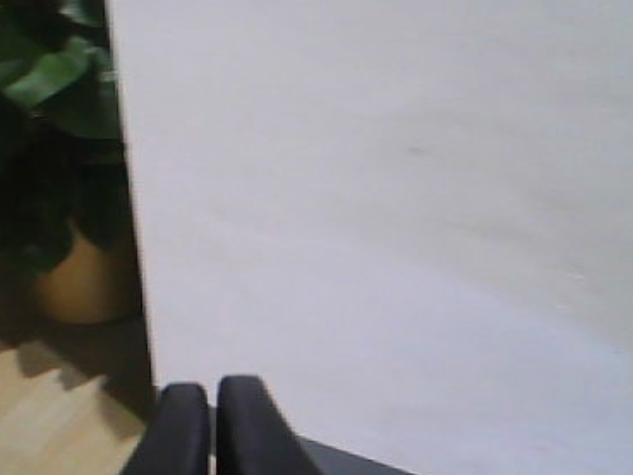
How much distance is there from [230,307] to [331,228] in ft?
0.79

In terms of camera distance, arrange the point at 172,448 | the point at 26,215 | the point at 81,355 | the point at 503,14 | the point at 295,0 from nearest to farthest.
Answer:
1. the point at 172,448
2. the point at 503,14
3. the point at 295,0
4. the point at 26,215
5. the point at 81,355

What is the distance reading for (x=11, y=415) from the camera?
154.8 centimetres

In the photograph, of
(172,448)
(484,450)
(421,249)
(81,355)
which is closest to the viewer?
(172,448)

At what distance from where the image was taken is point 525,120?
3.201 ft

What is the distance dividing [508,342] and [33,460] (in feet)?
2.77

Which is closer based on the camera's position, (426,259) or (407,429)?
(426,259)

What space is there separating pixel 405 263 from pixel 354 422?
302 mm

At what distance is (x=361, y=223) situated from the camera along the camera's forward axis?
3.684 feet

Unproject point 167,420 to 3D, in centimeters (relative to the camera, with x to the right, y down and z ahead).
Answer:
(-1.8, 2.3, 10.3)

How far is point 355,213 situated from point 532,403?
13.02 inches

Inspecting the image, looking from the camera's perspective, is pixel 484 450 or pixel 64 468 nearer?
pixel 484 450

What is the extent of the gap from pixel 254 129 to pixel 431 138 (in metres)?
0.24

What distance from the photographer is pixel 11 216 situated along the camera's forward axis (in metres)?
1.50

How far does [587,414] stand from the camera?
3.665 feet

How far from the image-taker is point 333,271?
1178mm

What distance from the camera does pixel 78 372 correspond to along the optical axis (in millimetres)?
1662

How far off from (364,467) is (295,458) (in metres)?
1.28

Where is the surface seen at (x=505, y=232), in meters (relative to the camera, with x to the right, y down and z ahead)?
(0.220, -0.006, 1.047)

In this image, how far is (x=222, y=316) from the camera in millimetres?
1308

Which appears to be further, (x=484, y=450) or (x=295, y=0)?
(x=484, y=450)

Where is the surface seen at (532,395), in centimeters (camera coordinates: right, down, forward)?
(27.1, 20.1, 113.8)

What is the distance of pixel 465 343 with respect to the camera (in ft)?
3.75
